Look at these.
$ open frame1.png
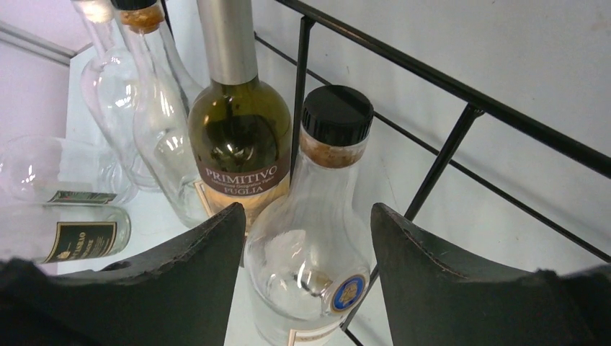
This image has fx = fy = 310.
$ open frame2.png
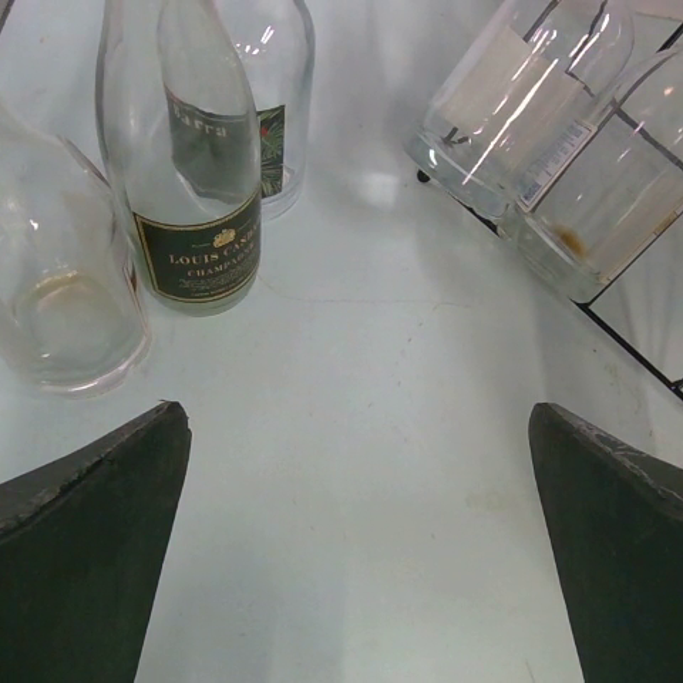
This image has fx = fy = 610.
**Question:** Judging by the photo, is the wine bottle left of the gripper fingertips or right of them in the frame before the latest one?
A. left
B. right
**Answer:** A

